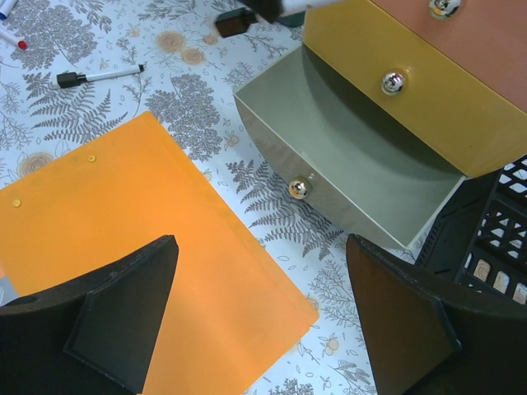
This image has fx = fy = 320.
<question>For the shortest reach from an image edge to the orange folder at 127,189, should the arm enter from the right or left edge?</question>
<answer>left</answer>
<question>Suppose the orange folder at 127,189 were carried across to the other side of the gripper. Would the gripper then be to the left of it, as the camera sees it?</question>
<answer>yes</answer>
